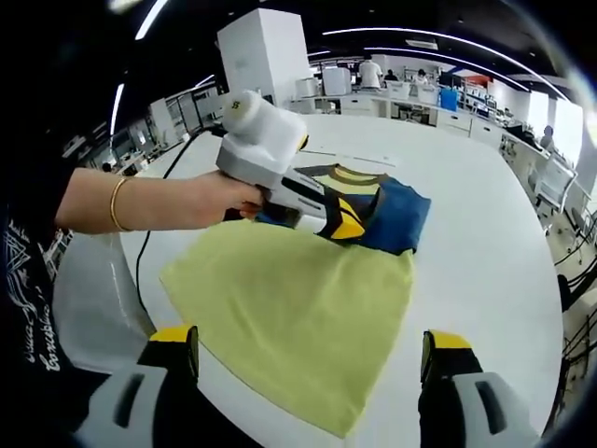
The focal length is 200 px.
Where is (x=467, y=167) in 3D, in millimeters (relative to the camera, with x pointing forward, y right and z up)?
(410, 475, 214)

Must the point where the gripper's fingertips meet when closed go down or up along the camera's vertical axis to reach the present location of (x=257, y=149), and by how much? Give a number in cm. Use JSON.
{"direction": "up", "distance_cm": 12.8}

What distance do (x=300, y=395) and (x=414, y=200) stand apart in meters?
0.343

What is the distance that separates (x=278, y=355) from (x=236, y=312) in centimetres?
7.8

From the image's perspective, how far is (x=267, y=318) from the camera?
21.1 cm

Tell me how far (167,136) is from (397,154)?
20.482 ft

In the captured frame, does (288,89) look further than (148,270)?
Yes

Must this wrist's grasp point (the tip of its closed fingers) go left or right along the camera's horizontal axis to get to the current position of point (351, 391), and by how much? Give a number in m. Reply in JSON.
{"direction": "right", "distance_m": 0.030}

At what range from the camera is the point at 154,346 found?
64 mm

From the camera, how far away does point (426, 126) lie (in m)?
0.711

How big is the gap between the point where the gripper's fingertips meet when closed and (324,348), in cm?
7.6

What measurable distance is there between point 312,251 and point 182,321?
8.38 inches

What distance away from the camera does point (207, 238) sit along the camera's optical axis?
33.0 centimetres

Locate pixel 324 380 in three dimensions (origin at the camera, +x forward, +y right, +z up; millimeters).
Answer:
(155, 16, -136)

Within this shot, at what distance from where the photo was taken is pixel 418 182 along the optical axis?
369 millimetres

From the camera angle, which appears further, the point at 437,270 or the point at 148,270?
the point at 148,270

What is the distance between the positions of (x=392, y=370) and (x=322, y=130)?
0.824m

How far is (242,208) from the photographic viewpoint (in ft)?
0.644

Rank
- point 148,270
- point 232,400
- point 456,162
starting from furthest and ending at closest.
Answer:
1. point 456,162
2. point 148,270
3. point 232,400

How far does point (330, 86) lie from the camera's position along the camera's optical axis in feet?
6.093

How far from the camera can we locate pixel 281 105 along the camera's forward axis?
2311mm

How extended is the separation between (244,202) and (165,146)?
629.1cm

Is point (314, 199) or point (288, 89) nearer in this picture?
point (314, 199)

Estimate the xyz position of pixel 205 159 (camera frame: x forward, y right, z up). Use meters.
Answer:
(0.721, -0.442, 0.350)

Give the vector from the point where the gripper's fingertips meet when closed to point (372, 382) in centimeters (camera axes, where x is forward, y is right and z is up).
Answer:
(1.7, 5.1, -8.1)

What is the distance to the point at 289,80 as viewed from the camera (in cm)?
222.5

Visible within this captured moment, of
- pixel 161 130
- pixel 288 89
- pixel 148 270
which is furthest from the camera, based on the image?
pixel 161 130
